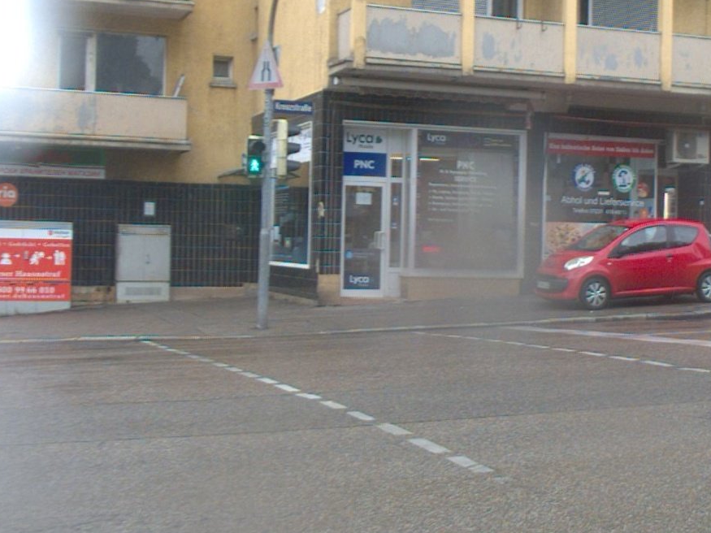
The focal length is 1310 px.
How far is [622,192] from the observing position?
28104 mm

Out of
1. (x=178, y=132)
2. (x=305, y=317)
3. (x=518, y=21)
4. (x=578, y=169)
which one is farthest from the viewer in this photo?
(x=178, y=132)

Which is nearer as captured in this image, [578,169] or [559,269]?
[559,269]

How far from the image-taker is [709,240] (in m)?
23.3

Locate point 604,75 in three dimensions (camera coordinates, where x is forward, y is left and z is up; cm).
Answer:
(2430, -466, 341)

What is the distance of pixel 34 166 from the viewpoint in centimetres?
2841

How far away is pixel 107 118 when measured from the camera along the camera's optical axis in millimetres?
27701

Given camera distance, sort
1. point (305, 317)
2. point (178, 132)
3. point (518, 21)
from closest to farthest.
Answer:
1. point (305, 317)
2. point (518, 21)
3. point (178, 132)

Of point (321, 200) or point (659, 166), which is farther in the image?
point (659, 166)

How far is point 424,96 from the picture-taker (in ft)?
79.3

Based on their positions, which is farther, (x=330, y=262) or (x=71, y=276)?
(x=71, y=276)

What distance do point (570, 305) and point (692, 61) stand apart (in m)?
5.48

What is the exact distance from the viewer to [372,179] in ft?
82.0

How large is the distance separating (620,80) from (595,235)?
2933mm

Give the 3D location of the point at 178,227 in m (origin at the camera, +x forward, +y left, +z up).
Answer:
(29.38, 3.93, 0.83)

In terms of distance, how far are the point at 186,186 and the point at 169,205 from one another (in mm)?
548

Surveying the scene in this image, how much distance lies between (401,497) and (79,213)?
73.7 feet

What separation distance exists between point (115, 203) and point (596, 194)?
37.8ft

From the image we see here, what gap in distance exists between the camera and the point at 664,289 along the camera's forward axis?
75.5 feet

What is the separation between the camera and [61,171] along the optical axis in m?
28.6

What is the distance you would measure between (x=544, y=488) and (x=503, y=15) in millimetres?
19338

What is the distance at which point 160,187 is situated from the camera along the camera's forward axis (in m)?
29.3

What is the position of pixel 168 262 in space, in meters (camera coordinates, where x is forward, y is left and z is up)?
(29.00, 4.09, 0.08)
